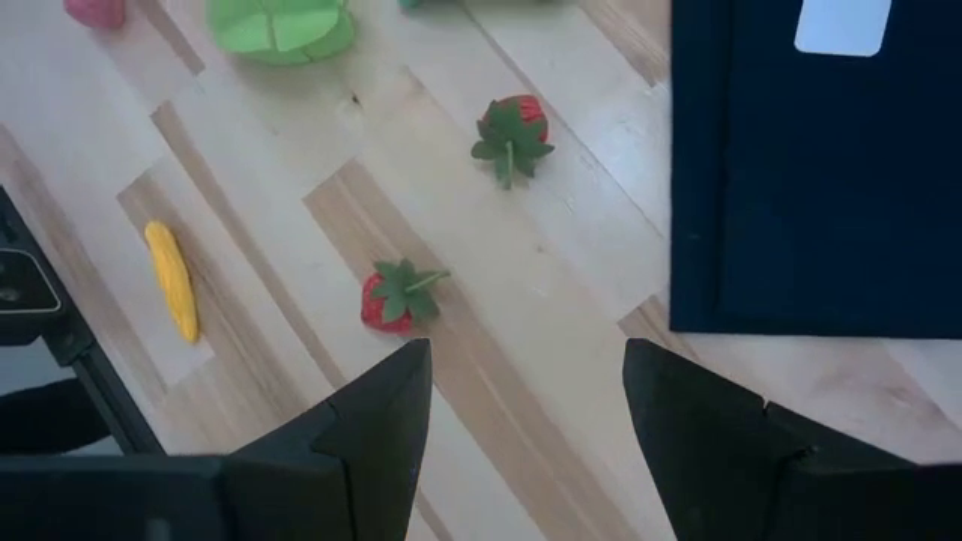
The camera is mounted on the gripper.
Input: Express the location of the yellow banana relative to the camera as a 3D vector in cm, with the axes being x forward, y left, z up.
Output: (26.0, 16.8, 0.6)
